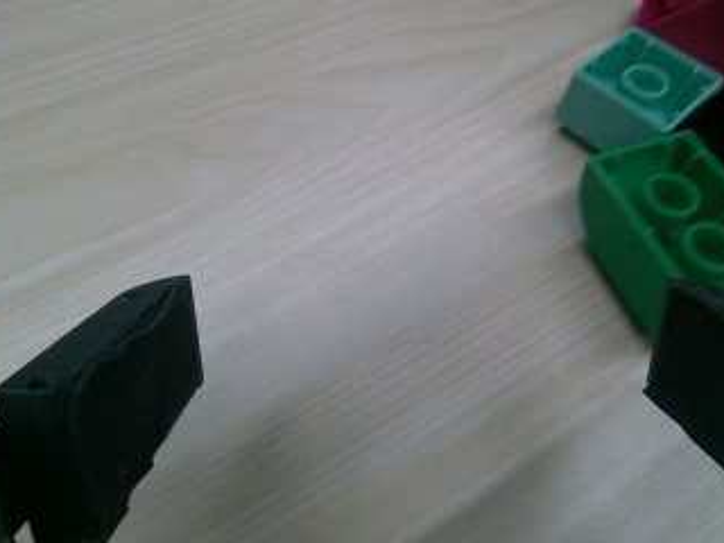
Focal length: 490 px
1. Please report the distance between the lens and the surface at column 268, row 197. Answer in millimetres. No need to be exact.
146 mm
2. Is the surface at column 105, row 218 farther from the camera than the surface at column 519, row 71?
No
3. Tell me if the surface at column 91, row 514 is nearer to the camera than 80 mm.
Yes
4. Tell which is farther away: the surface at column 564, row 82 or the surface at column 521, row 207.
The surface at column 564, row 82
